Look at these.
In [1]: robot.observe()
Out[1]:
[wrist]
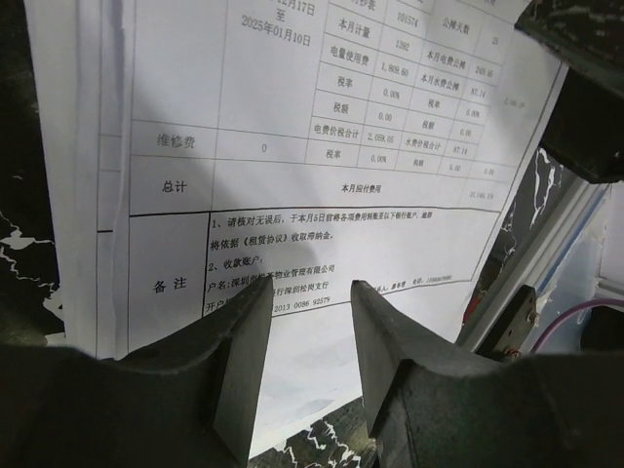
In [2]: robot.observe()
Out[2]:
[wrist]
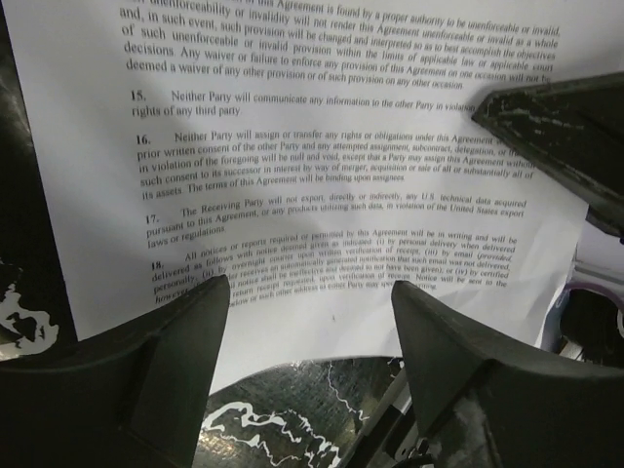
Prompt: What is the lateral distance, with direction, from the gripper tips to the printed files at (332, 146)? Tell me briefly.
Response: 0.4 inches to the right, approximately.

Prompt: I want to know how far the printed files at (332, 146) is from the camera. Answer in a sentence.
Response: I'd say 6.0 inches.

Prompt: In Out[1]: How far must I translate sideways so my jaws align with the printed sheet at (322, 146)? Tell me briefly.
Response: Around 0.2 inches to the right.

